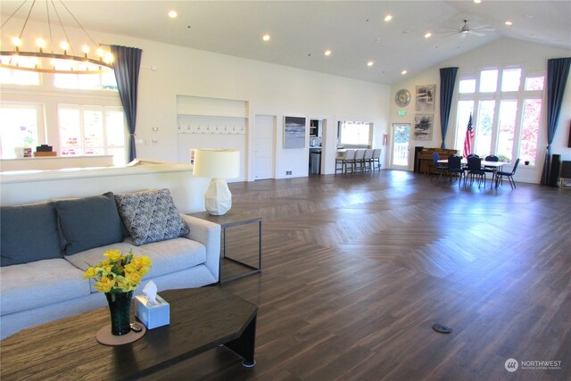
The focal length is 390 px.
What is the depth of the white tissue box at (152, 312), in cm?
212.1
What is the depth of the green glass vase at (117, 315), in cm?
197.9
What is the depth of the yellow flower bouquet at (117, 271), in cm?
188.8
